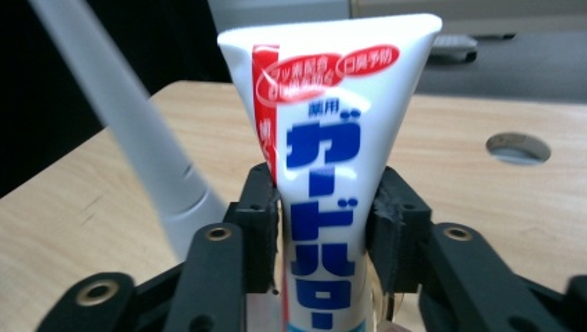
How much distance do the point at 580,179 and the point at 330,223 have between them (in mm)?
272

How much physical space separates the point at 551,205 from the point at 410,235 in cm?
23.1

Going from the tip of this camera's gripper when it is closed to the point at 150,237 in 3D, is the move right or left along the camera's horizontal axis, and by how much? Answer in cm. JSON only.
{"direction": "left", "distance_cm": 14.4}

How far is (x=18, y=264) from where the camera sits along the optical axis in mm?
292

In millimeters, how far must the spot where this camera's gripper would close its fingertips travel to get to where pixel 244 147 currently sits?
264

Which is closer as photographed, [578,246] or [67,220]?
[578,246]

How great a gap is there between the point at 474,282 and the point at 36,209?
1.481ft

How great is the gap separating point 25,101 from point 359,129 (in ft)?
3.84

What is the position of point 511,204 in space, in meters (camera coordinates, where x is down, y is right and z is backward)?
(0.030, 0.172, -0.235)

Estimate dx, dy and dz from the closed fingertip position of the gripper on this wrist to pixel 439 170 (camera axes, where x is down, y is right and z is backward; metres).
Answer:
(-0.002, 0.126, -0.165)

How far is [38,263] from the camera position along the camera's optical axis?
0.944 feet

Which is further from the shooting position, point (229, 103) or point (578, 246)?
point (229, 103)

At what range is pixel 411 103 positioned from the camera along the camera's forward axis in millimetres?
367

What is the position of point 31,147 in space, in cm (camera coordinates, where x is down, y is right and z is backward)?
(-5.8, -81.8, -93.3)

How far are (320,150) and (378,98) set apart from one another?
19 mm

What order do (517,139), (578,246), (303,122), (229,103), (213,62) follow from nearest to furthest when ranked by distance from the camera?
(303,122) < (578,246) < (517,139) < (229,103) < (213,62)

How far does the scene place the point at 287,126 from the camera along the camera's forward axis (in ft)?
0.25

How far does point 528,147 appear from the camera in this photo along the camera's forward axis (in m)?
0.28

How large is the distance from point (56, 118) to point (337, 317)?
1.18m

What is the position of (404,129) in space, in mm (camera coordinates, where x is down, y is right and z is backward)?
(-40, 124, -332)

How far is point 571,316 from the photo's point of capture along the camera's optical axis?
0.06m

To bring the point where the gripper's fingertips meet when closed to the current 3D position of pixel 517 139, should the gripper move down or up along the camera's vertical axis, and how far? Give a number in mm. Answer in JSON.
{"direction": "up", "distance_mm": 32}

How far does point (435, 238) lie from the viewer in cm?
6.7

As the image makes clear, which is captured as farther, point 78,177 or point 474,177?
point 78,177

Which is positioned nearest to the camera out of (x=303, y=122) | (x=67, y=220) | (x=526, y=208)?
(x=303, y=122)

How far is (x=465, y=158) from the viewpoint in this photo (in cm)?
28.1

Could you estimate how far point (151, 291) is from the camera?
0.06m
